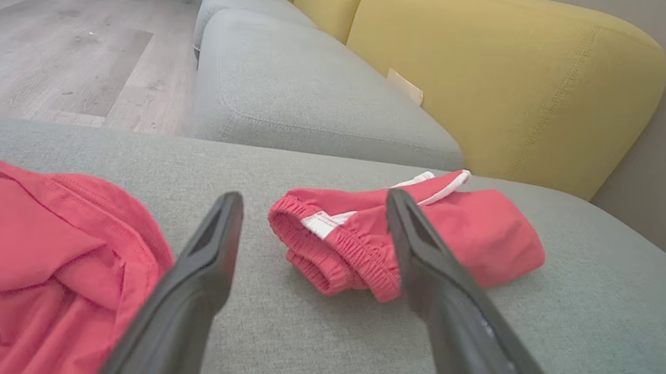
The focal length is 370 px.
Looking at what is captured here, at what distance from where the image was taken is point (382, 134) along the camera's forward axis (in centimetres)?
73.0

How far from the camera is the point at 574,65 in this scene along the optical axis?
2.282ft

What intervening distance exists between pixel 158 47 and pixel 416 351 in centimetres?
204.9

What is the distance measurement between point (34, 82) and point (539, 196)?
150.2cm

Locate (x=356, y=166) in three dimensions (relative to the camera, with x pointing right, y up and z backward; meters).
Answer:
(0.031, 0.028, -0.489)

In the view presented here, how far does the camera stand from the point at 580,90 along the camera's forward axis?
2.310 feet

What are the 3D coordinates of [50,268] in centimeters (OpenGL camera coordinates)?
(-14.6, -4.3, -18.3)

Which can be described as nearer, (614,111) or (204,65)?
(614,111)

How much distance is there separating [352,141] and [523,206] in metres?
0.305

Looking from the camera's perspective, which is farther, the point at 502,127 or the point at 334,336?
the point at 502,127

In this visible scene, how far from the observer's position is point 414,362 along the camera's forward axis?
24.7 cm

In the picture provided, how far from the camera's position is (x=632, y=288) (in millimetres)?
422

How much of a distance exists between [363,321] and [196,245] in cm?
19.9

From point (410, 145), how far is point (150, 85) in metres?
1.142

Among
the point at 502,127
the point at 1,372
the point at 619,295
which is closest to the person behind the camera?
the point at 1,372

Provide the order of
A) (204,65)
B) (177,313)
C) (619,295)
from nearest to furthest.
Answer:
(177,313) < (619,295) < (204,65)

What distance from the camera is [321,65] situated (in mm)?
931

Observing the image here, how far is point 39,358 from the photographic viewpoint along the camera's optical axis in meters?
0.163

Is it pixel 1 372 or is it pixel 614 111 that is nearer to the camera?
pixel 1 372

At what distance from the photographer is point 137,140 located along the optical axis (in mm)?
385

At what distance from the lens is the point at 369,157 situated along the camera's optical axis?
28.25 inches

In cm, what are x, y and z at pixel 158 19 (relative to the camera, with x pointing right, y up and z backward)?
(-117.4, 113.1, -236.5)

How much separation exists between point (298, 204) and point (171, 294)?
0.607 feet
